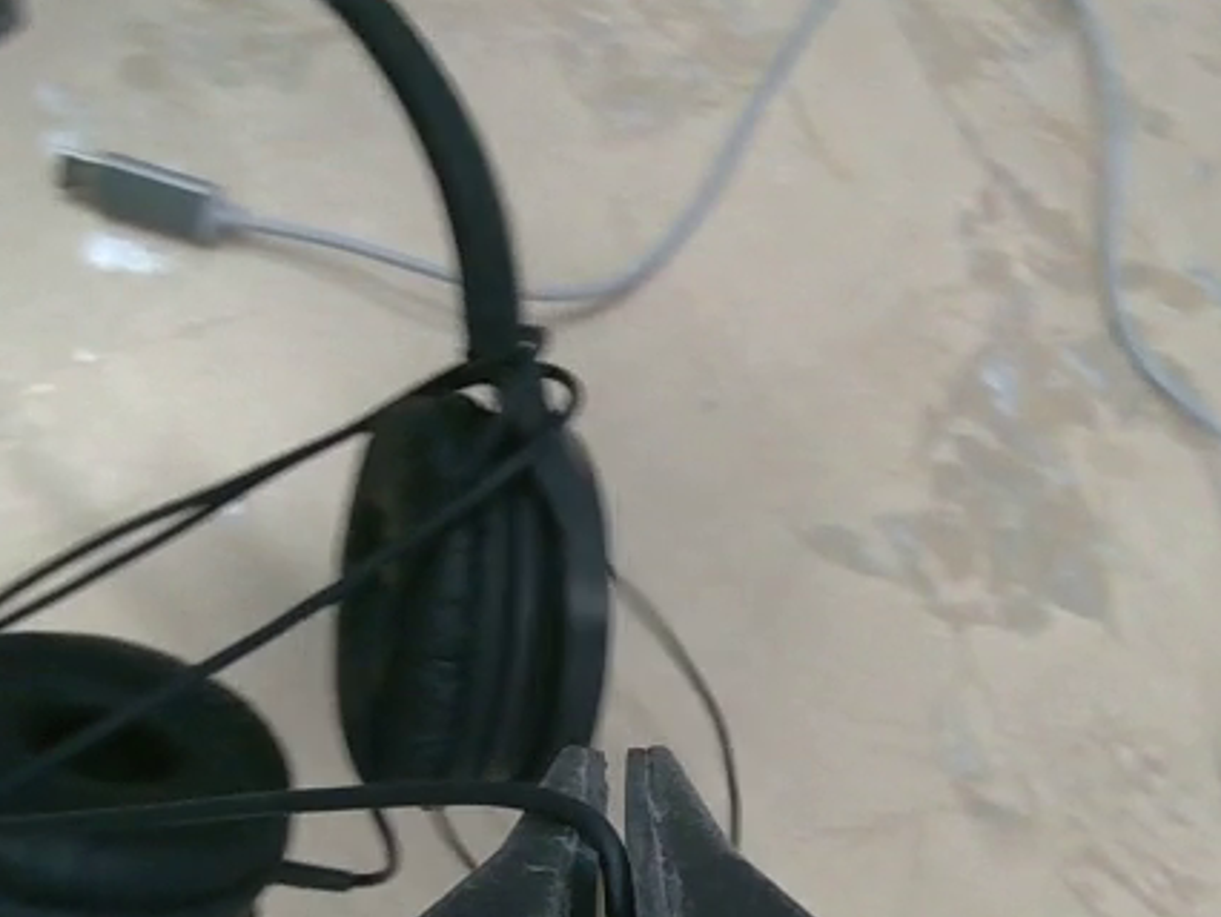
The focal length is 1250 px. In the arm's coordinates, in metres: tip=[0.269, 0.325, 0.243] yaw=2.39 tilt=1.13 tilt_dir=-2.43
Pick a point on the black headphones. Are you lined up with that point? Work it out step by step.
Black headphones: at (53, 800)
Going straight down, the gripper lands at: (444, 859)
Gap right in the picture ≈ -0.078 m
Gap up in the picture ≈ 0.001 m
Picture right, in the arm's axes = (cos(yaw), sin(yaw)) = (cos(2.39), sin(2.39)) = (-0.731, 0.683)
Picture up, in the arm's axes = (-sin(yaw), cos(yaw)) = (-0.683, -0.731)
Move = gap right · picture right + gap up · picture up = -0.078 · (-0.731, 0.683) + 0.001 · (-0.683, -0.731) = (0.056, -0.054) m
Target = tip + move = (0.269, 0.325) + (0.056, -0.054) = (0.325, 0.271) m
Length of the move = √(0.056² + (-0.054)²) = 0.078 m
Lined up (within 0.02 m)? 0.078 ≥ 0.02, so no
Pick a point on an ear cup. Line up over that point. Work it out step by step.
Ear cup: at (10, 906)
Going straight down, the gripper lands at: (444, 859)
Gap right in the picture ≈ -0.081 m
Gap up in the picture ≈ -0.016 m
Picture right, in the arm's axes = (cos(yaw), sin(yaw)) = (cos(2.39), sin(2.39)) = (-0.731, 0.683)
Picture up, in the arm's axes = (-sin(yaw), cos(yaw)) = (-0.683, -0.731)
Move = gap right · picture right + gap up · picture up = -0.081 · (-0.731, 0.683) + (-0.016) · (-0.683, -0.731) = (0.070, -0.044) m
Target = tip + move = (0.269, 0.325) + (0.070, -0.044) = (0.339, 0.281) m
Length of the move = √(0.070² + (-0.044)²) = 0.083 m
Lined up before moving (within 0.02 m)? 0.083 ≥ 0.02, so no
